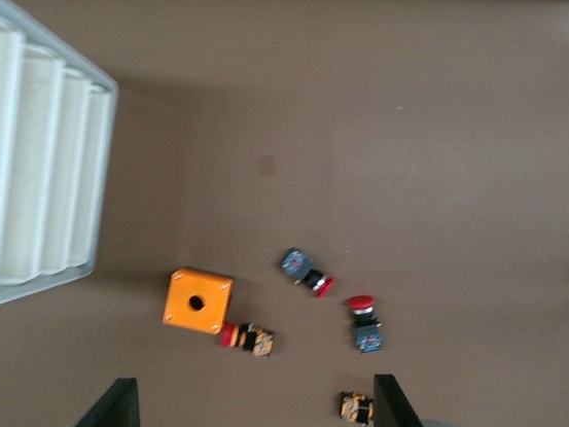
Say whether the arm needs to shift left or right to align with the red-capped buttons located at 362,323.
Right

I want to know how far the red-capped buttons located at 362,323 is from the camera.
Approx. 58.6 cm

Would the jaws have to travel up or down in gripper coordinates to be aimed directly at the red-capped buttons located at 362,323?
Down

